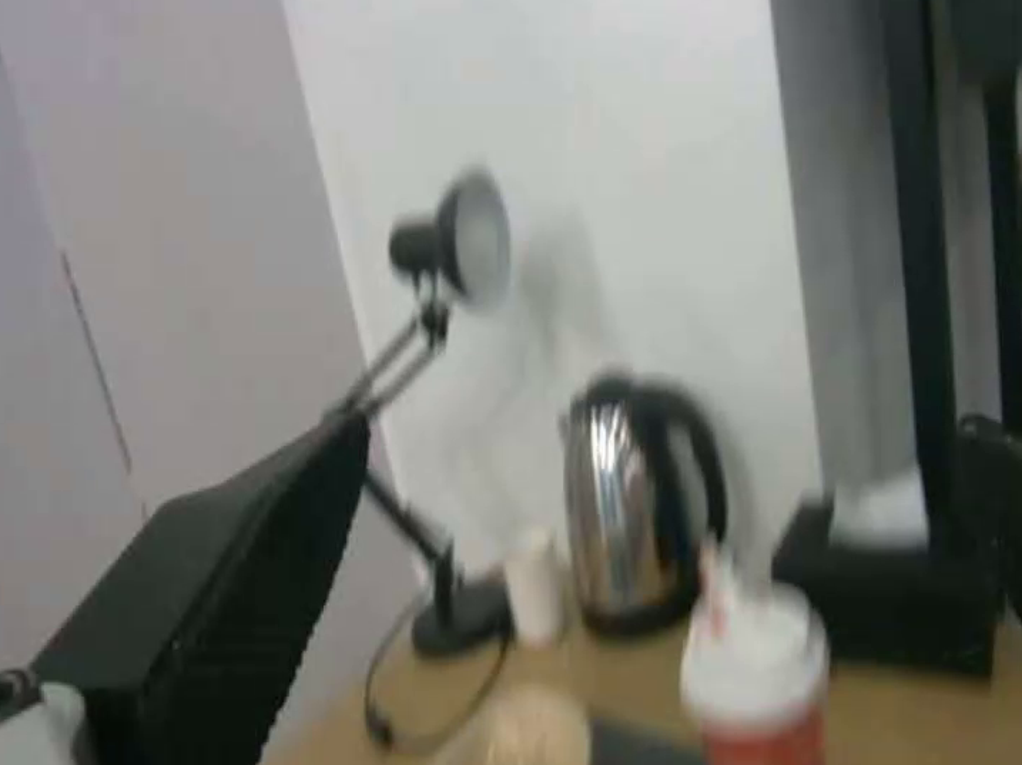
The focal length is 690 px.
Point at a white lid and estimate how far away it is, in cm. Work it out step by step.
Position in the image: (756, 653)
Opposite edges: (688, 638), (826, 673)
Size in pixels = √((826 - 688)² + (673 - 638)²) = 142 px
Real size ≈ 8.4 cm
Depth = focal length · real size / size in pixels = 690 · 8.4 / 142 = 40.8 cm
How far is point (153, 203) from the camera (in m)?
1.101
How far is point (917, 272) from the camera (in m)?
0.779
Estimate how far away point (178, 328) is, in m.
1.132
